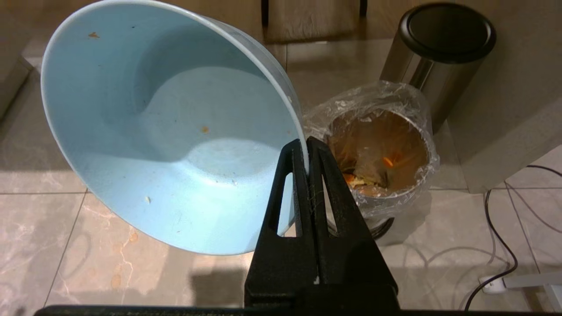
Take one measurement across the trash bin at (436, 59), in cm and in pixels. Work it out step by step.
True span ≈ 20.4 cm
Edges: (396, 33), (469, 81)
Apparent span = √((469 − 396)² + (81 − 33)²) = 87 px
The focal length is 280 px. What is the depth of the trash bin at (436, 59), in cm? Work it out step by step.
Depth = focal length × true span ÷ apparent span = 280 × 20.4 ÷ 87 = 65.7 cm
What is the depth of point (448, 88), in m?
0.658
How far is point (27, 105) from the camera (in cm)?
104.0
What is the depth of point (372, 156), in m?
0.657
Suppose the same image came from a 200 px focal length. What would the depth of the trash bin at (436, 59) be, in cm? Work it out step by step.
Depth = focal length × true span ÷ apparent span = 200 × 20.4 ÷ 87 = 46.9 cm
